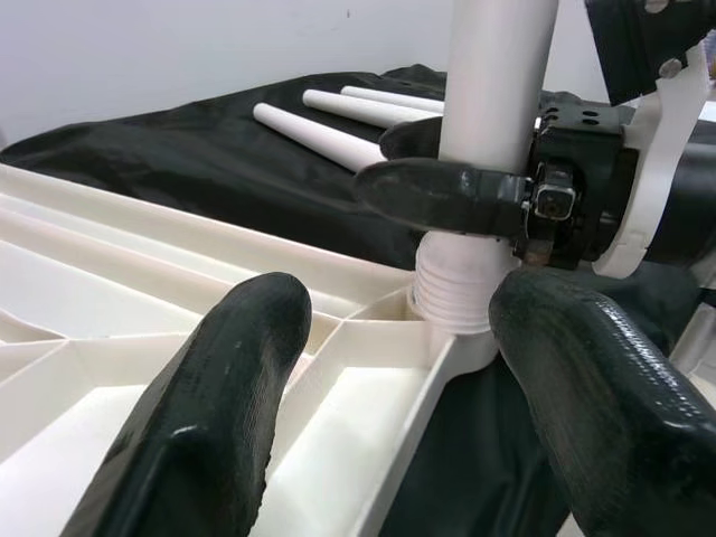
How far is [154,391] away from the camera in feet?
0.202

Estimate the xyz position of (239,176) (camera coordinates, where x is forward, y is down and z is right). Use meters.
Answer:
(0.395, -0.077, -0.106)

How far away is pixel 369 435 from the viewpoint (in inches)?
7.00

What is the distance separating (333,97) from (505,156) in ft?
1.603

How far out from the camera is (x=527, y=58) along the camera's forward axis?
14.9 centimetres

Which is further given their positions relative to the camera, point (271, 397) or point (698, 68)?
point (698, 68)

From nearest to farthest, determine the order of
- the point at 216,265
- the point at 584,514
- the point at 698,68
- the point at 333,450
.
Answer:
the point at 584,514, the point at 698,68, the point at 333,450, the point at 216,265

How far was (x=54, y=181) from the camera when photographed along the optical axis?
13.49 inches

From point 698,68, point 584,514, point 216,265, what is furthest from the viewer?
point 216,265

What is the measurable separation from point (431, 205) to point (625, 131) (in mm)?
69

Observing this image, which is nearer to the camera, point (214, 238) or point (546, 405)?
point (546, 405)

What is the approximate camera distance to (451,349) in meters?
0.200

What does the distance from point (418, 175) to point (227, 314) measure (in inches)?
4.20

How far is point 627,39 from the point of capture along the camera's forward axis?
127mm

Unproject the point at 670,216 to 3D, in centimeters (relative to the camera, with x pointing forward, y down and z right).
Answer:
(15.0, -1.6, 10.2)

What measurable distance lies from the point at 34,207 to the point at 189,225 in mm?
161

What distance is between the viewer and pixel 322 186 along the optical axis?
0.400 meters

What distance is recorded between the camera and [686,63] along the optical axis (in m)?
0.122

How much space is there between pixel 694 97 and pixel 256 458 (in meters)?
0.143

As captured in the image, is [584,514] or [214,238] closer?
[584,514]

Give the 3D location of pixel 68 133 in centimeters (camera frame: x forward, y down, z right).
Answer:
(51.6, -15.0, -33.6)

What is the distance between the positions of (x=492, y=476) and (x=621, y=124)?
0.468 feet

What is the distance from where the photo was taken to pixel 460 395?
21.8 centimetres
